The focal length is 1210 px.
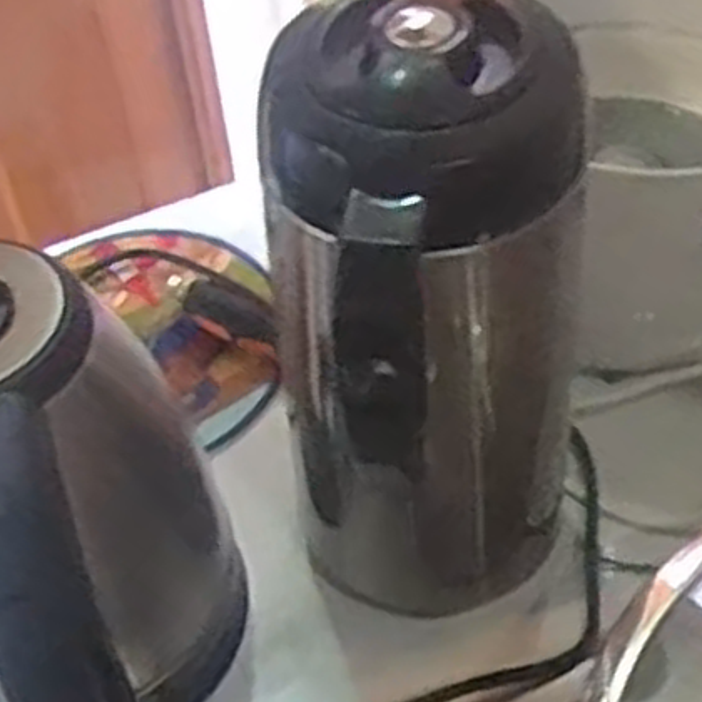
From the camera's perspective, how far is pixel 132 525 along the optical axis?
0.510m

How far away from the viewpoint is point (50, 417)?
447 millimetres

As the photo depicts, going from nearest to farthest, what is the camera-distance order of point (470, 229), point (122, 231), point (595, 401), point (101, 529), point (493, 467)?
point (470, 229) → point (101, 529) → point (493, 467) → point (595, 401) → point (122, 231)

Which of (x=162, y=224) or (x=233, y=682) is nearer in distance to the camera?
(x=233, y=682)

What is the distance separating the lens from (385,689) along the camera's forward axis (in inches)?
23.78

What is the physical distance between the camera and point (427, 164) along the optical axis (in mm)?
407

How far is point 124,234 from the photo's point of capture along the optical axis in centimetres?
80.0

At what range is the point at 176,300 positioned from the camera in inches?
29.40

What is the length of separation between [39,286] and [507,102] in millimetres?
184

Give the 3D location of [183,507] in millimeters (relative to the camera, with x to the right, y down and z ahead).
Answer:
(-74, 68, 530)

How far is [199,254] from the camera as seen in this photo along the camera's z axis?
0.790 metres

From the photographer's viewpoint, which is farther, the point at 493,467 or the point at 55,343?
the point at 493,467

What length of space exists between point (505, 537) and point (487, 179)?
0.747ft

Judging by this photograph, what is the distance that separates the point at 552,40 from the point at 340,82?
0.244 ft

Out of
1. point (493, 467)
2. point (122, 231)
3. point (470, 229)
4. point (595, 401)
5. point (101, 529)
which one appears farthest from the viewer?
point (122, 231)

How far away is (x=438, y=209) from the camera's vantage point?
0.403 metres

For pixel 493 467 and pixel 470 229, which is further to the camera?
pixel 493 467

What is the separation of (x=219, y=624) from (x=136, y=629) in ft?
0.172

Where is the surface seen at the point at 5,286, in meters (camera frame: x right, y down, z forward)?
(-0.132, -0.025, 0.458)

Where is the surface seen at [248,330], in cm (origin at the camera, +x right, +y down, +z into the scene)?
(-6.1, -1.2, 71.8)

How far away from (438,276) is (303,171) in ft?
0.206

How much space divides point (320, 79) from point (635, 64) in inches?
14.58

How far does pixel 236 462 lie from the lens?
690 millimetres
